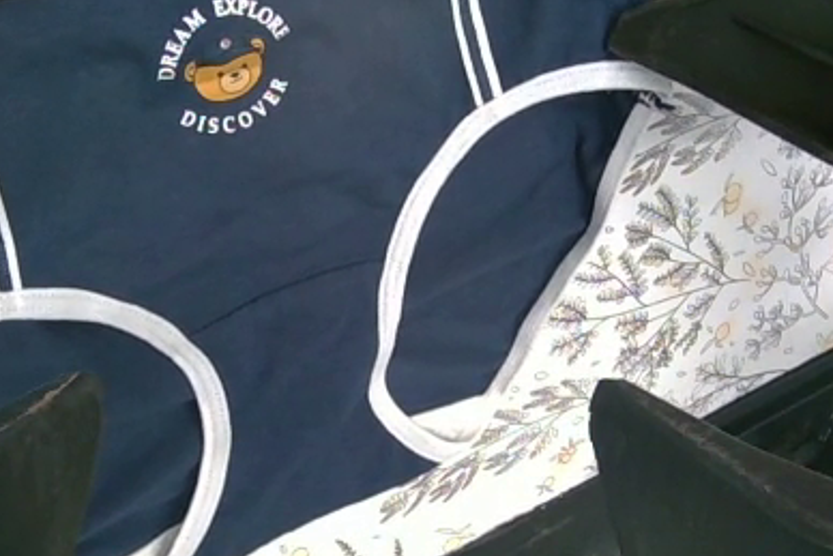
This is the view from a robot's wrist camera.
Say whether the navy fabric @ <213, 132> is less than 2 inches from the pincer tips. No.
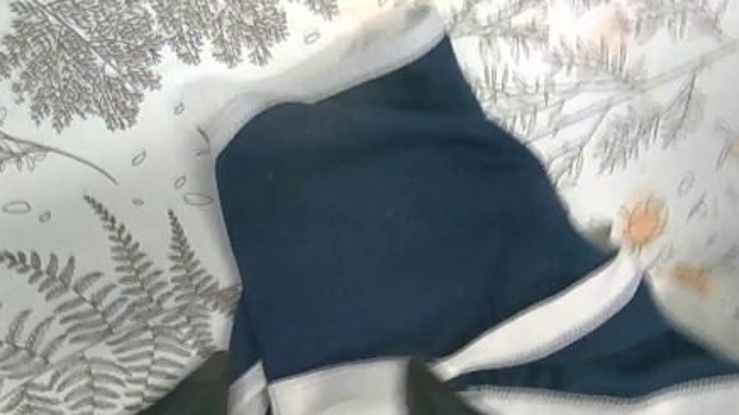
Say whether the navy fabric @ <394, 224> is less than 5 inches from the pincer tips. Yes.
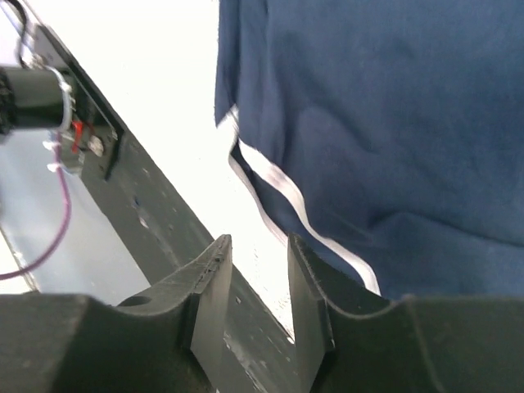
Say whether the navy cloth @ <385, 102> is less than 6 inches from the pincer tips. Yes.
